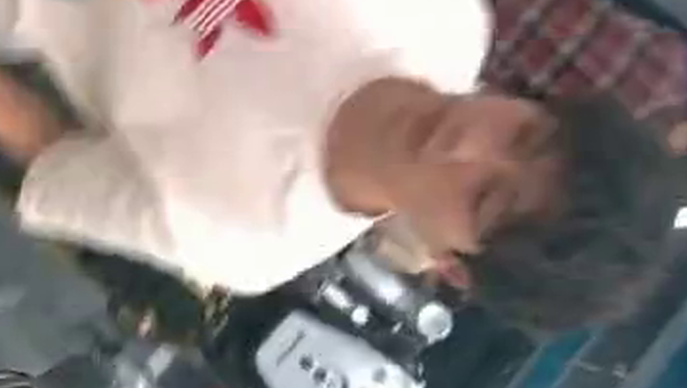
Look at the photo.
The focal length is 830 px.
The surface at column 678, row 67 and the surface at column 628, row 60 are 0.11 m apart.
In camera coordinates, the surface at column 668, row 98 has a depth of 1.96 m.
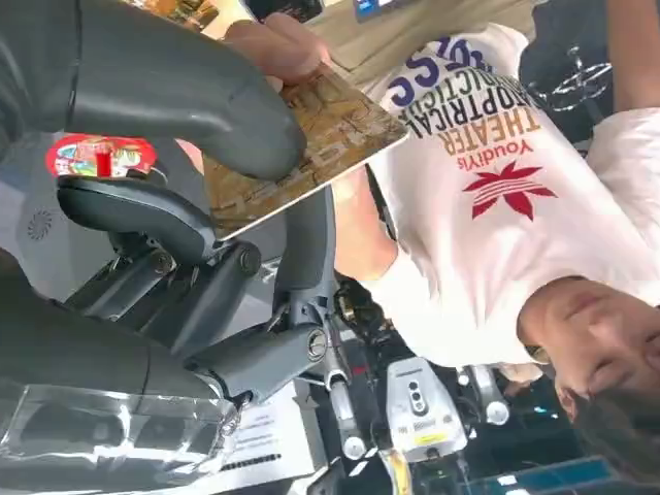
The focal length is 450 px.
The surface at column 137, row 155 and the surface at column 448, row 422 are 1.59 m apart.
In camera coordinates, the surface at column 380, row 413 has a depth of 1.77 m.
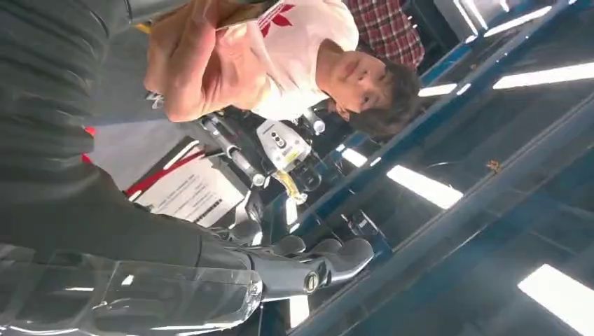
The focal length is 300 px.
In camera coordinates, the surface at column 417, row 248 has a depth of 2.28 m.
